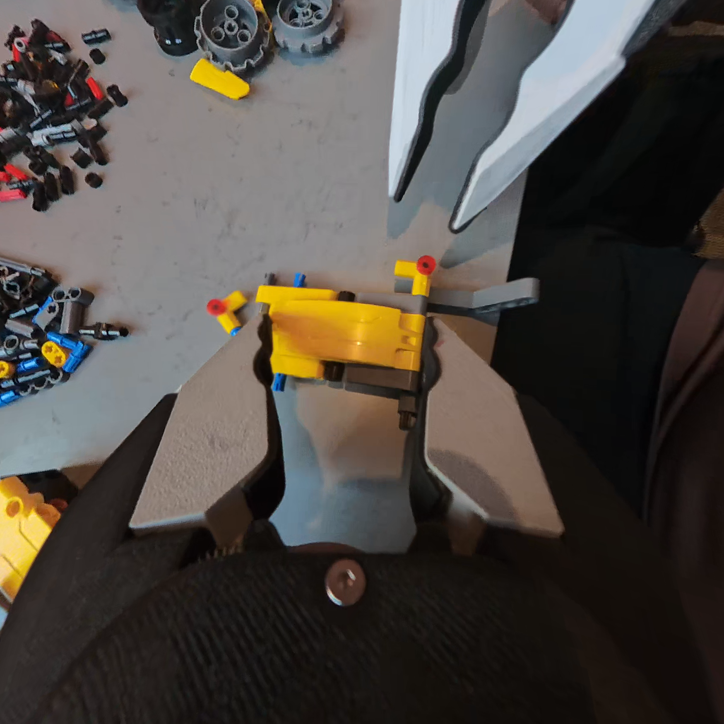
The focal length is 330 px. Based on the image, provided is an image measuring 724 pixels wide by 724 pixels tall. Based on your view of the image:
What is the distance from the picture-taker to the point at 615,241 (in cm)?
26.4

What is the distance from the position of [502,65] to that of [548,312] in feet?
0.509

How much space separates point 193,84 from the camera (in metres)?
0.185

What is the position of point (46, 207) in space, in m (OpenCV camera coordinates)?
(-0.177, -0.087, 0.176)

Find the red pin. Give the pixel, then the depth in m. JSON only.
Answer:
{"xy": [426, 264], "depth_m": 0.141}

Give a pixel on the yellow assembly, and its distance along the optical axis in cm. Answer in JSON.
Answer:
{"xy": [340, 333], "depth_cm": 13.5}

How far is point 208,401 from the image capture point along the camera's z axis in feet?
0.285

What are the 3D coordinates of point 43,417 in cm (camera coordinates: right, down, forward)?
(-15.5, 2.7, 15.7)

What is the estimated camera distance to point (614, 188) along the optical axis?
1.924 feet

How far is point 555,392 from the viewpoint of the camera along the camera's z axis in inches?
9.46

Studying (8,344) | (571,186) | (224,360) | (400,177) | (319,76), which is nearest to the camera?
(224,360)

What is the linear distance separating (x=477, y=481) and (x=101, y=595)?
6.8cm

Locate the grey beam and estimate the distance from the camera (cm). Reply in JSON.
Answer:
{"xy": [482, 296], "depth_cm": 14.3}

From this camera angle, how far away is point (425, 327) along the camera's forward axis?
4.95 inches

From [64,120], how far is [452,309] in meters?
0.247

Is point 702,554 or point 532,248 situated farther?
point 532,248

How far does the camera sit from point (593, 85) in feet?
0.324

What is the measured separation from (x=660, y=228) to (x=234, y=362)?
33.70 inches

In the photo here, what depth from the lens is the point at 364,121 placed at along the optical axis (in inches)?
6.88

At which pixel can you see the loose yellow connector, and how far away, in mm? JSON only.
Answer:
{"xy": [227, 311], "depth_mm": 155}
